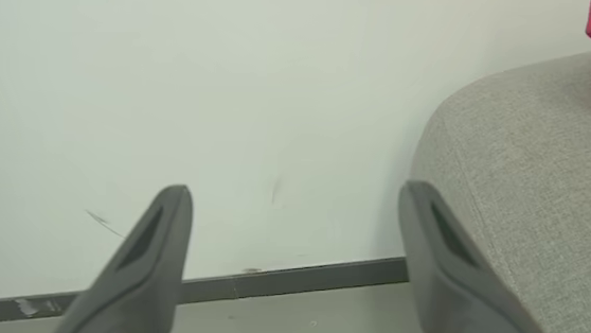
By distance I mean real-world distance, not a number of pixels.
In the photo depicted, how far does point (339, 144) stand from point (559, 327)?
385 mm

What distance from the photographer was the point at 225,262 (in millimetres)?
748

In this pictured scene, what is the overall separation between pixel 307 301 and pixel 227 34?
0.395 meters

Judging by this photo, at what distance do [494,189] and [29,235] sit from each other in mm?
651

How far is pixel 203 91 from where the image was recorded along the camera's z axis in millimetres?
596

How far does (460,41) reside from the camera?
1.780ft

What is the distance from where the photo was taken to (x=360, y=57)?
0.560 meters

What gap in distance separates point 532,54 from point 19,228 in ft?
2.266

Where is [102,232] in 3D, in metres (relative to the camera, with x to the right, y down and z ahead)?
(-0.272, 0.092, 0.732)

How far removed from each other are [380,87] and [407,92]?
0.029m

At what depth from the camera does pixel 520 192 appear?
337mm

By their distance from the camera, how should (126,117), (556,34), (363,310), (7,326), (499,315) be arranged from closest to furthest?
(499,315), (556,34), (126,117), (363,310), (7,326)

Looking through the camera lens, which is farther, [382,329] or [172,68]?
[382,329]

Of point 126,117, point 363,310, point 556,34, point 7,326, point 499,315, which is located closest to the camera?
point 499,315

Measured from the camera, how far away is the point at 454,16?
1.734 ft

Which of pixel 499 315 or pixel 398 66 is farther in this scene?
pixel 398 66

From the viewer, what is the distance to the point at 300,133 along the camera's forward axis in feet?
2.031

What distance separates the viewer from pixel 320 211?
2.239 feet

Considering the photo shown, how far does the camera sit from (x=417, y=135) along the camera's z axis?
609 mm

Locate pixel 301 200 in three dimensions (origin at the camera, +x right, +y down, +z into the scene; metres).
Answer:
(0.008, 0.043, 0.676)

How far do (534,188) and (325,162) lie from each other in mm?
326

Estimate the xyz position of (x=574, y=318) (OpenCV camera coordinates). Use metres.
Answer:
(0.133, 0.072, 0.257)

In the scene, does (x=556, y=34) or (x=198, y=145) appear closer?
(x=556, y=34)
